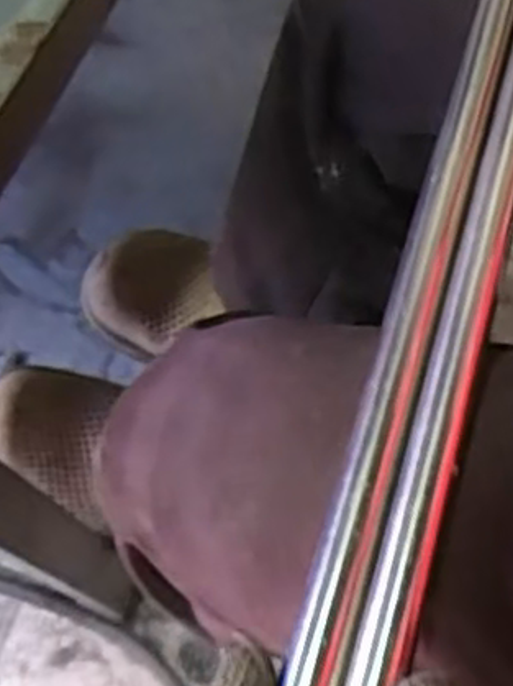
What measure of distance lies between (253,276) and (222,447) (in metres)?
0.302

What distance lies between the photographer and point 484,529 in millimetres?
341

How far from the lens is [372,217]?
0.562m

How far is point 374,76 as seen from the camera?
48.0 centimetres

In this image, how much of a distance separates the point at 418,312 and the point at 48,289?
0.608 meters

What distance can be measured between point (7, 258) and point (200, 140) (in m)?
0.202

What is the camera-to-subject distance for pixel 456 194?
1.230 feet

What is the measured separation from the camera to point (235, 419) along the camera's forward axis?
376 millimetres

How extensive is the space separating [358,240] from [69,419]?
0.984 ft

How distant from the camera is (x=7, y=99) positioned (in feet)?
1.655

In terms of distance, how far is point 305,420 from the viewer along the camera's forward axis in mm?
368

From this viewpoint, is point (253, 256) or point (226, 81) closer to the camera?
point (253, 256)

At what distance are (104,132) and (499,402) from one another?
672 mm

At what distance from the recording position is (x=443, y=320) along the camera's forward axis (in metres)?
0.357

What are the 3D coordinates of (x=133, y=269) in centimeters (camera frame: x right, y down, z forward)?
(-9.4, -5.8, 81.1)

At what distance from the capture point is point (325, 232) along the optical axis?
1.905 feet

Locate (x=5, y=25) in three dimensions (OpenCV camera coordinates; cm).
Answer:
(-12.8, -16.1, 52.2)

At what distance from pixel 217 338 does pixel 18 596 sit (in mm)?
639

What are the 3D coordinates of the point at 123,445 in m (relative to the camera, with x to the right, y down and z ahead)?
(-0.047, 0.035, 0.393)
